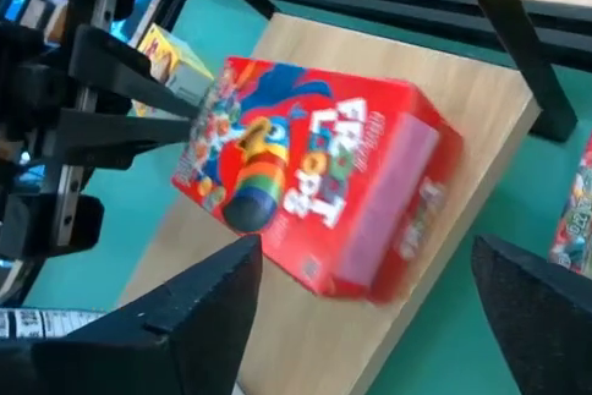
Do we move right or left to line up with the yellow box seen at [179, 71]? left
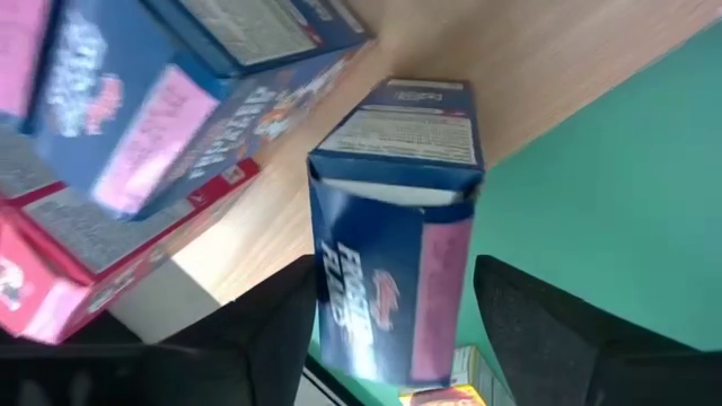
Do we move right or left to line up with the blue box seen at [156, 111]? left
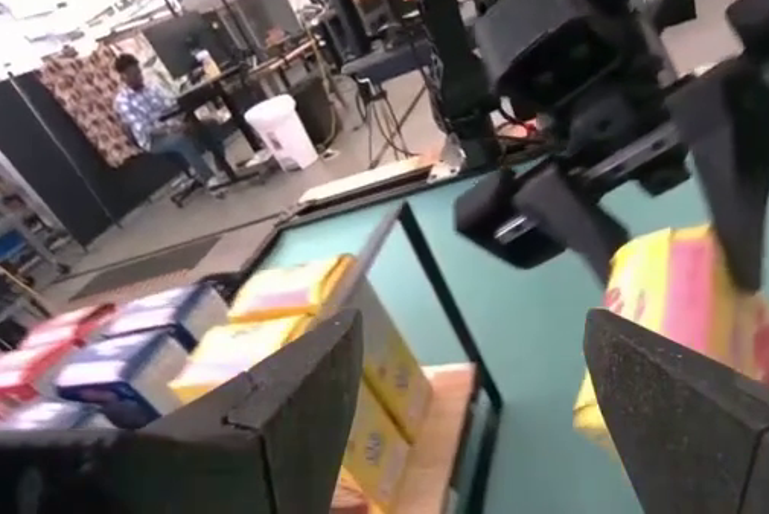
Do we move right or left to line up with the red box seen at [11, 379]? left
